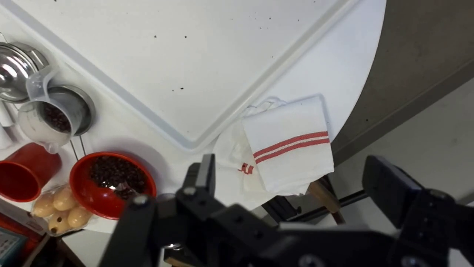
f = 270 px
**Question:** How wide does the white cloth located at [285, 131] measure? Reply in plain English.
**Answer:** 143 mm or so.

